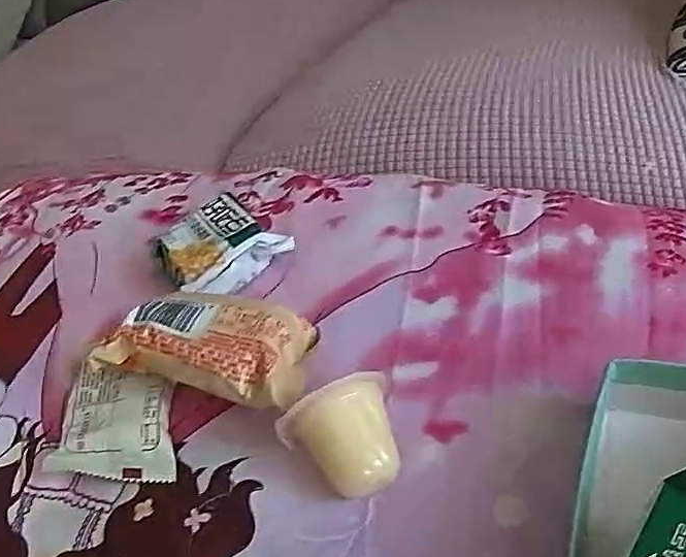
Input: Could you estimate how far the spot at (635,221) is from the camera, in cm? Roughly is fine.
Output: 32 centimeters
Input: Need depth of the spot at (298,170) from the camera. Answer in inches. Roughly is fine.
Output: 17 inches
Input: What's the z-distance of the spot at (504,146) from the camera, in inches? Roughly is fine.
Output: 16 inches
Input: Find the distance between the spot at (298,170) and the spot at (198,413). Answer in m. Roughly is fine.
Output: 0.19 meters
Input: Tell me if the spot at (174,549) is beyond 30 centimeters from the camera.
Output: no
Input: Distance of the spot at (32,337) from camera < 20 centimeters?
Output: no
